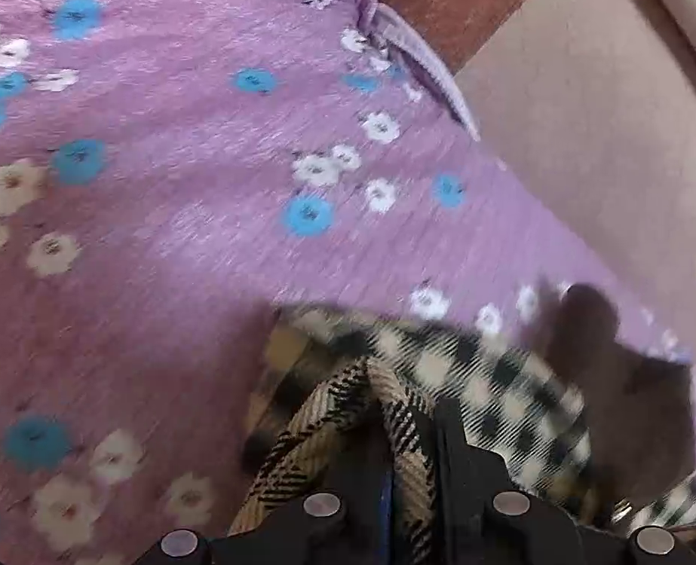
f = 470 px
Which is nearest the camera out of the point at column 234, row 71 and the point at column 124, row 307?
=> the point at column 124, row 307
how far away is the bed cover near column 121, row 212 from the camera in this shot
I need it in centimetres. Roughly is fine. Don't guess: give 'none' if it isn't shown.
=> 17 cm
